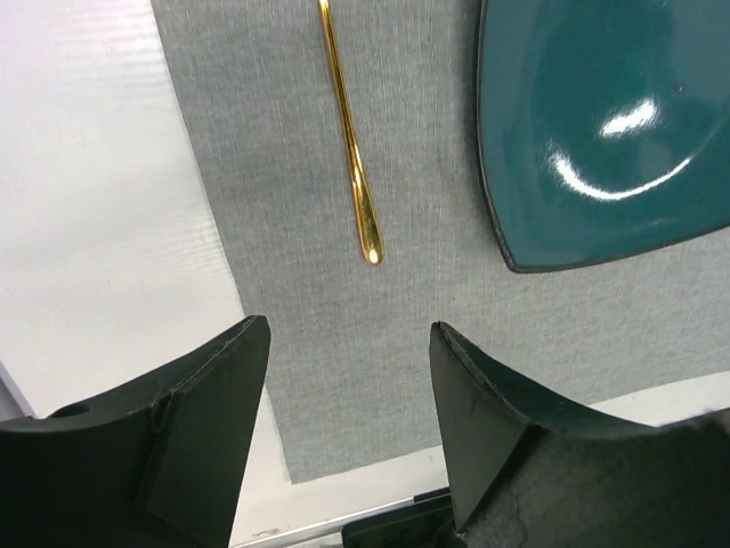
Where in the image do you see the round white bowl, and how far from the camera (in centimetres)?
This image doesn't seem to have a round white bowl in it.
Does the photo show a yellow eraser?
nope
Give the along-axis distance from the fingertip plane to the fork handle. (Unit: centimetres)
about 11.0 cm
